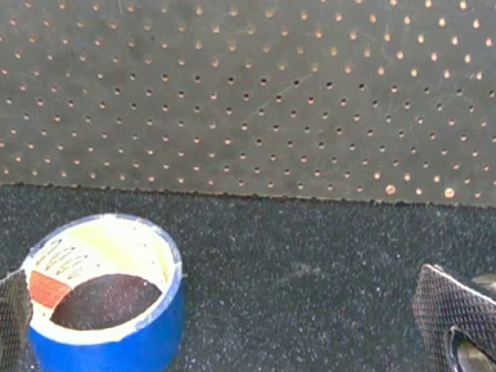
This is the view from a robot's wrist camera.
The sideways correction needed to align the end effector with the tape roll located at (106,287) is 3.2 inches left.
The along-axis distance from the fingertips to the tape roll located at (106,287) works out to 5.1 inches.
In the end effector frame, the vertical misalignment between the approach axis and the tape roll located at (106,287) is 5.7 inches down.
